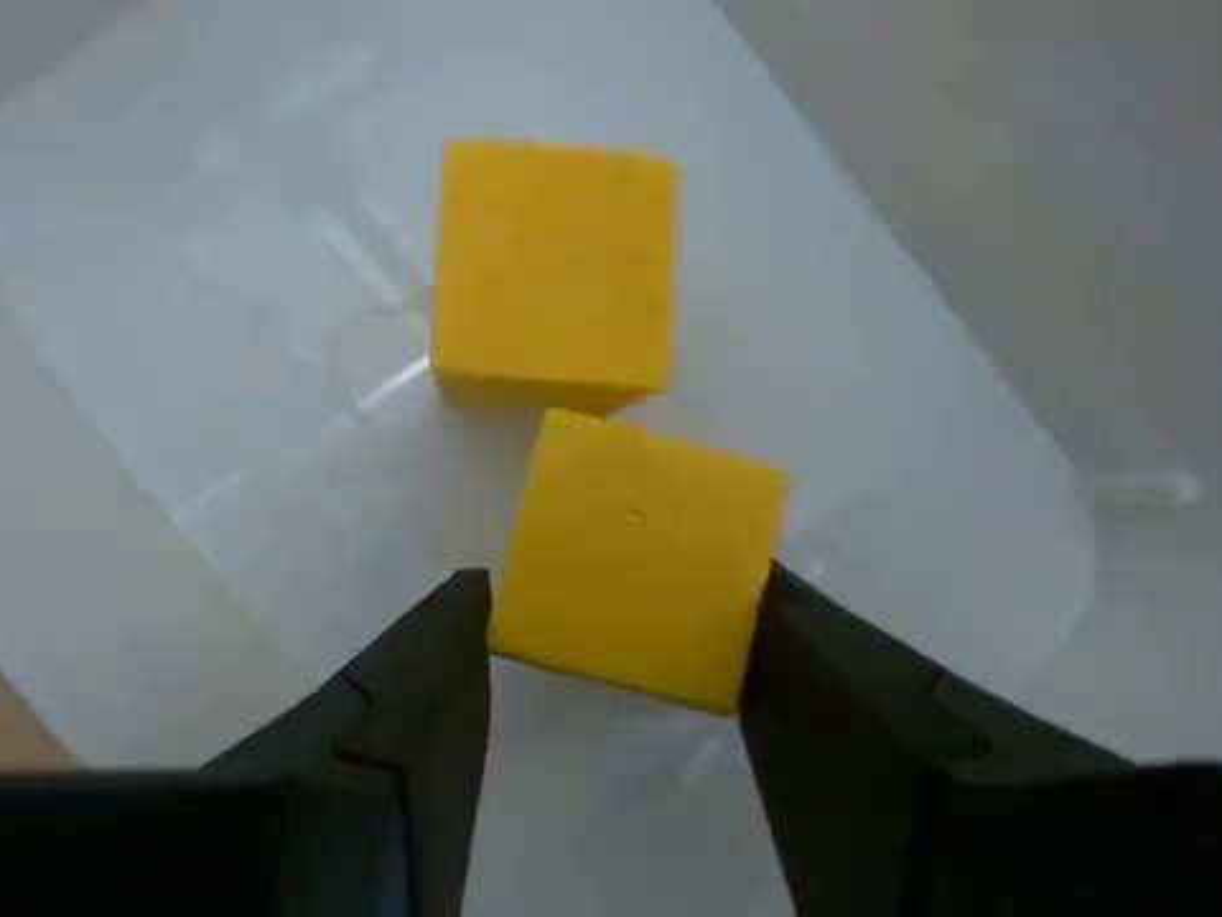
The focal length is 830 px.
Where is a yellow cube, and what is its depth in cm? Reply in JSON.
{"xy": [637, 554], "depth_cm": 9.4}
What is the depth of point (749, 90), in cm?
13.9
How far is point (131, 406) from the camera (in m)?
0.13
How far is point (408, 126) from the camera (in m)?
0.13
